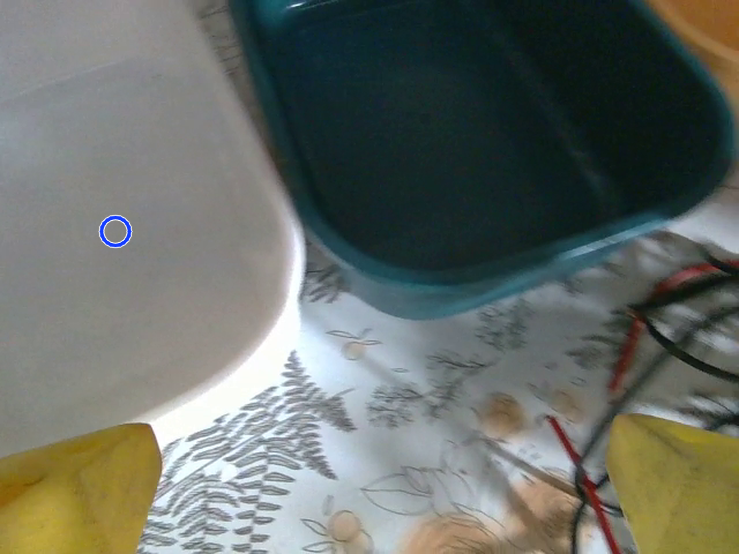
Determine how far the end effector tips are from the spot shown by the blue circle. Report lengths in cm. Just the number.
19
